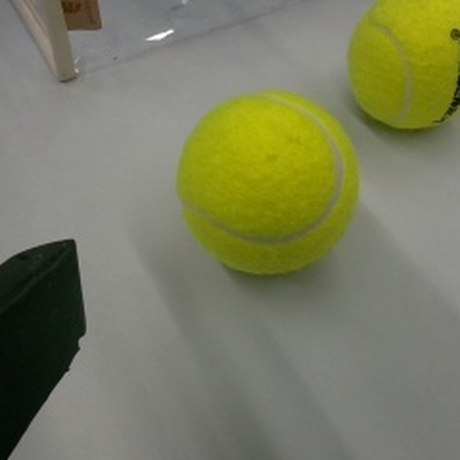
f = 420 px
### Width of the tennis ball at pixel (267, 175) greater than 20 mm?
yes

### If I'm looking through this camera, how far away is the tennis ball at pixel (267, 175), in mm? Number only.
123

